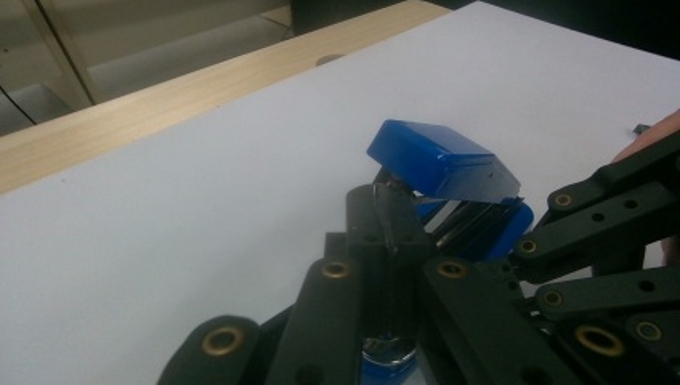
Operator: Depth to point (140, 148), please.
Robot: 23.1 cm
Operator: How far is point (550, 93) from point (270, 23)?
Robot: 150.6 cm
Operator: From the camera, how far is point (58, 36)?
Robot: 103.3 cm
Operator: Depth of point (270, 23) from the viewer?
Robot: 155.5 cm
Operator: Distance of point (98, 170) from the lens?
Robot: 21.5 cm
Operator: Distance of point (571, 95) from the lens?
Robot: 30.5 cm
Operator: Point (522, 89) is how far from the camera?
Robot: 30.9 cm
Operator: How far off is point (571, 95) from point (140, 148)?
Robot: 35.0 cm
